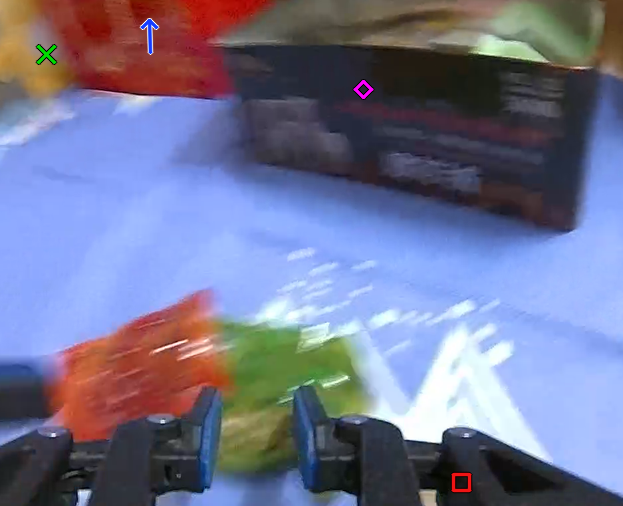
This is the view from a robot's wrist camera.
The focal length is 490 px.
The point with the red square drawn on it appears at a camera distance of 79 mm.
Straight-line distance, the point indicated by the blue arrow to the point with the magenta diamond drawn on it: 241 mm.
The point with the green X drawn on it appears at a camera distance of 470 mm.
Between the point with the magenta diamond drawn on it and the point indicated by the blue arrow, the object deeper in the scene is the point indicated by the blue arrow.
